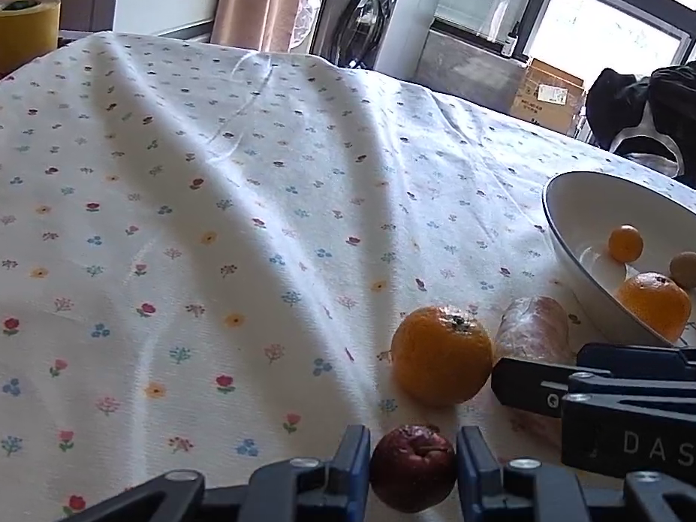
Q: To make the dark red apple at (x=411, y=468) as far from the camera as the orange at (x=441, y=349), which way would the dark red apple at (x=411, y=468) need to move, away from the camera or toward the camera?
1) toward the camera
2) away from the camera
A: 2
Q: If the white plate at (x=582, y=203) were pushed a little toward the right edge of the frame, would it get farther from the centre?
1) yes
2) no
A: 1
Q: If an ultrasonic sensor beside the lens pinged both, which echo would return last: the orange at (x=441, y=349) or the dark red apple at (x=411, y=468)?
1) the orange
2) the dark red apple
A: 1
